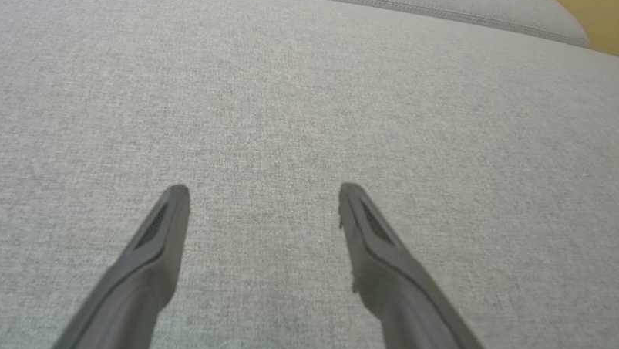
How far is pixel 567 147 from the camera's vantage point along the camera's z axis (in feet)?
0.836

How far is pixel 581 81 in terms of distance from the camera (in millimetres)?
346

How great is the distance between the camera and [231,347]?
125 mm

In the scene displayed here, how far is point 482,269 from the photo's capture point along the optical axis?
17.4cm

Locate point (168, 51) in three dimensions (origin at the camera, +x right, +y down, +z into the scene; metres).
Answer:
(-0.088, -0.078, 0.225)

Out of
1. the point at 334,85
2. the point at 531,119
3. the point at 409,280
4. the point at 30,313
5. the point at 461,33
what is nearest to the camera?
the point at 409,280

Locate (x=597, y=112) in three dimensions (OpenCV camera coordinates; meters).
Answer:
(0.217, -0.047, 0.305)

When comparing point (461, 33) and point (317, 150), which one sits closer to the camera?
point (317, 150)

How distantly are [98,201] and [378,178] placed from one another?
0.129 meters

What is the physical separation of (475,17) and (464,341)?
63.4 cm

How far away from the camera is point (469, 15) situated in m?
0.591

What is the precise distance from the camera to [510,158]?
0.231 metres

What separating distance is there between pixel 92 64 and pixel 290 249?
15.5 cm

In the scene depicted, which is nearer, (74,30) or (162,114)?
(162,114)

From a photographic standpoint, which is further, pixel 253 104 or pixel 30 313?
pixel 253 104

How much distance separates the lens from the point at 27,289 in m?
0.116

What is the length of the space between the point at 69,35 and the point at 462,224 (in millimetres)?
249

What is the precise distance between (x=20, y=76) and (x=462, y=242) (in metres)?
0.237

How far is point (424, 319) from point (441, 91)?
223 millimetres

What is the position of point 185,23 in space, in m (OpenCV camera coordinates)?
(-0.088, -0.108, 0.256)

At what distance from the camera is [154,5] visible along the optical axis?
27.1 cm

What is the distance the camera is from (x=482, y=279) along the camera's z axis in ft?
0.558

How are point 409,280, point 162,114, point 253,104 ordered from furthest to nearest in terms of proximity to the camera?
point 253,104 > point 162,114 > point 409,280
